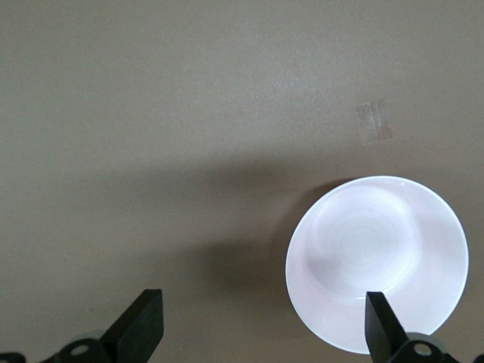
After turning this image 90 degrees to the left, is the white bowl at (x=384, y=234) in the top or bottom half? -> top
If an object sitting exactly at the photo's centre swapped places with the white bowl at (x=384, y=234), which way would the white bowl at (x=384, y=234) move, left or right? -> left
